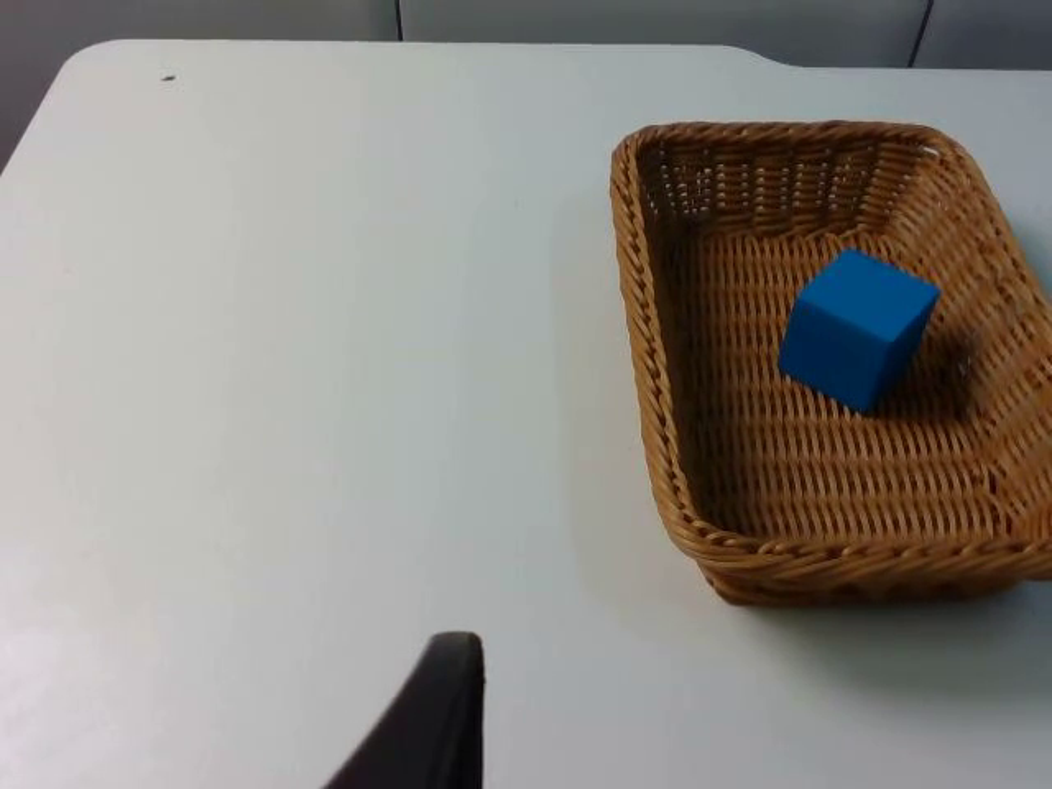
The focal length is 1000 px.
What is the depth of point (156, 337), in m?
0.558
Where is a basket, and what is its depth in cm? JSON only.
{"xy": [801, 500], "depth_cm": 47.8}
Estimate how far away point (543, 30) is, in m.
0.815
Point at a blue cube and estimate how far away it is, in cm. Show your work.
Position in the image: (860, 316)
Endpoints: (823, 392), (887, 264)
Size in pixels = √((887 - 823)² + (392 - 264)²) = 143 px
True size ≈ 7.0 cm
Distance = focal length · true size / size in pixels = 1000 · 7.0 / 143 = 49.0 cm
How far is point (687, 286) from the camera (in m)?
0.577
